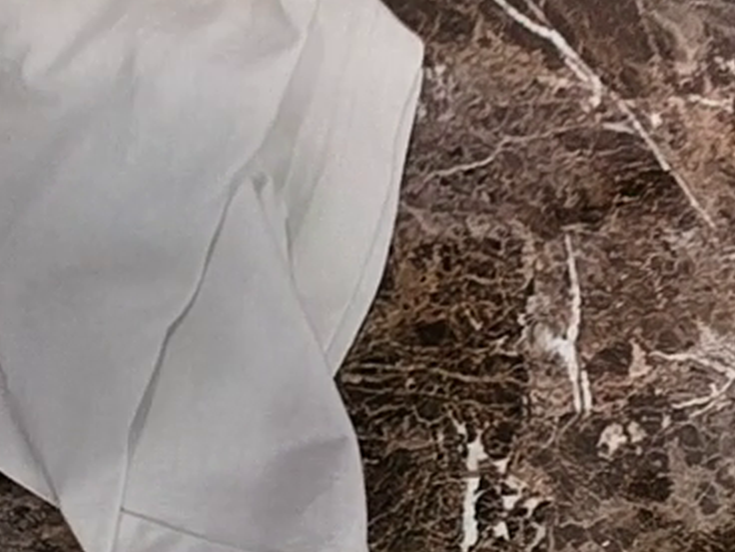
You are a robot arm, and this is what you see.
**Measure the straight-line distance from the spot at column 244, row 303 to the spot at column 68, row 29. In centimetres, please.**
9.2 cm

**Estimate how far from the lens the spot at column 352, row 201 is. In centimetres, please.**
21.1 cm

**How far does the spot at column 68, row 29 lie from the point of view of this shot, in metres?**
0.170 m

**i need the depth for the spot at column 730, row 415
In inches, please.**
11.6 in

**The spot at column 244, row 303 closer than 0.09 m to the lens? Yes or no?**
no

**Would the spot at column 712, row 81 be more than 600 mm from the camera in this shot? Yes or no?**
no

